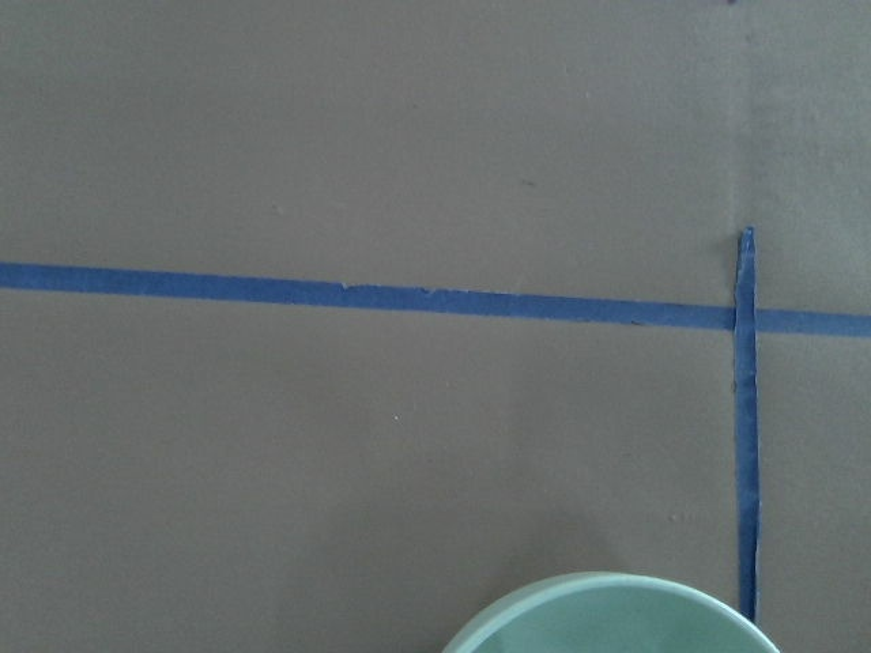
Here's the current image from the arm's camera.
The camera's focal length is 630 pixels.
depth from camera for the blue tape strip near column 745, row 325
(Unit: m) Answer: 0.266 meters
